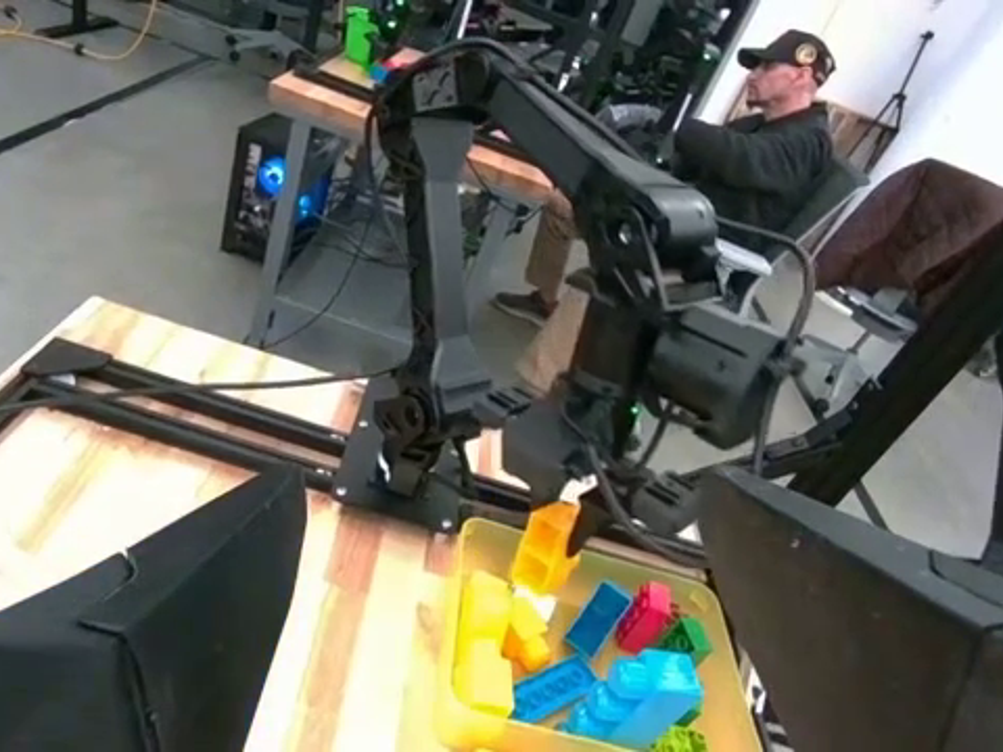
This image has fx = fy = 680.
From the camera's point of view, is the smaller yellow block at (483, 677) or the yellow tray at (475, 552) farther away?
the yellow tray
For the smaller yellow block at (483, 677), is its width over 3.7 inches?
no
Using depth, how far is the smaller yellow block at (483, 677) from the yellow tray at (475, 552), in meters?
It's about 0.152 meters.
